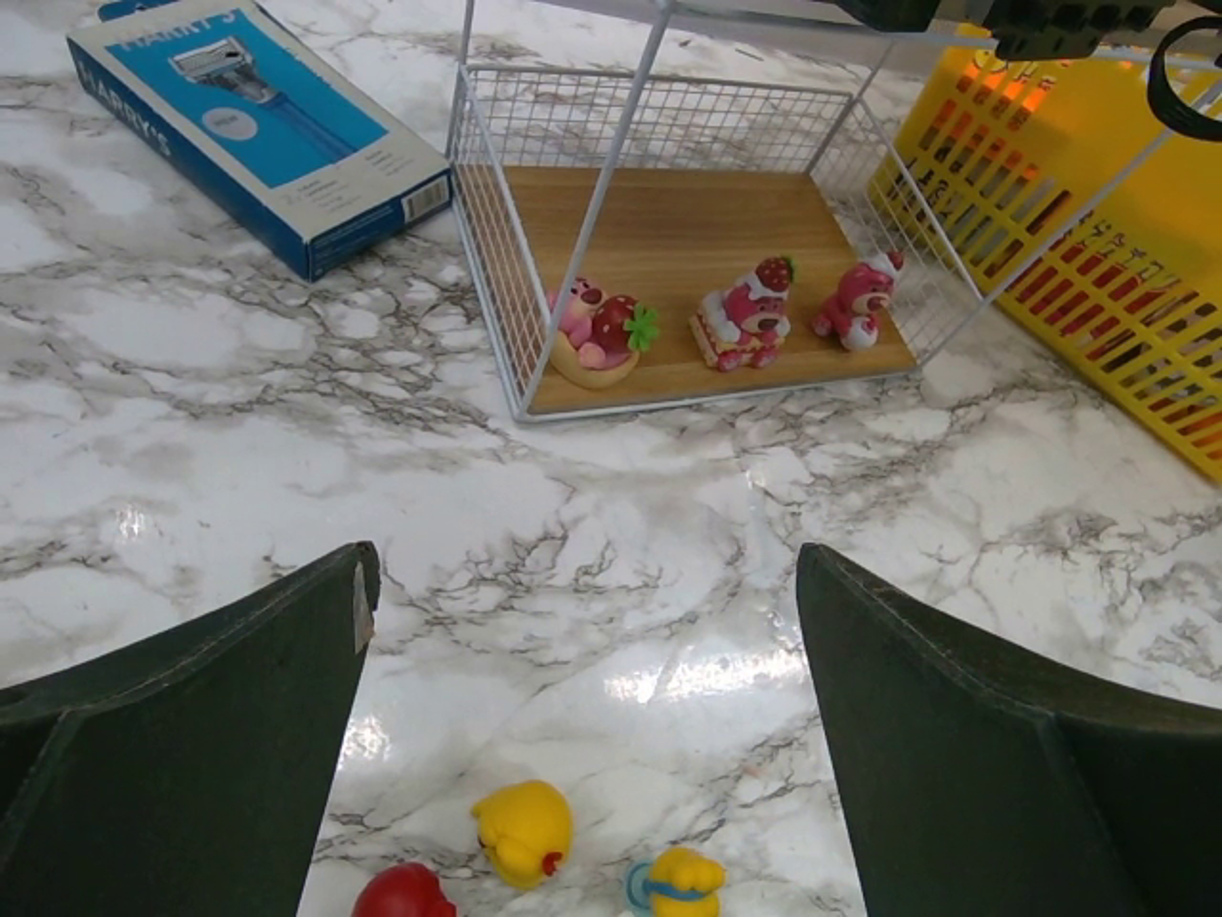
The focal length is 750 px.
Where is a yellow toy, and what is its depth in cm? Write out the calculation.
Pixel: (524, 820)
Opposite edges: (506, 788), (549, 875)
Size in pixels = √((549 − 506)² + (875 − 788)²) = 97 px
Real size ≈ 3.6 cm
Distance = focal length × real size / size in pixels = 750 × 3.6 / 97 = 27.8 cm
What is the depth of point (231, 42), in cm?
45.5
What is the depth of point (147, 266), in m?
0.400
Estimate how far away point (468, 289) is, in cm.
45.8
